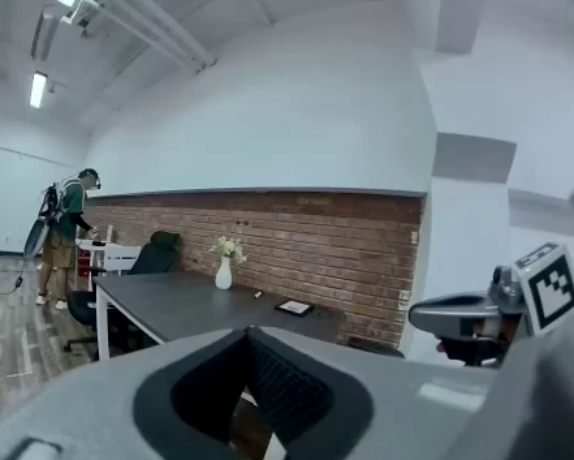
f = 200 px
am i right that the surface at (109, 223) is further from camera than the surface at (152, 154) Yes
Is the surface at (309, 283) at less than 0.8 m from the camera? No
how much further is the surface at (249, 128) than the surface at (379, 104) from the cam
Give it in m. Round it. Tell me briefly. 0.3 m farther.
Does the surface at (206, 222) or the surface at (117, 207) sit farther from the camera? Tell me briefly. the surface at (117, 207)
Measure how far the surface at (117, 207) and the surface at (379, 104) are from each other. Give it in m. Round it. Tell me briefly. My estimate is 3.3 m.
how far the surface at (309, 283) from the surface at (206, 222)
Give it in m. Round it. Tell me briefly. I get 1.0 m.
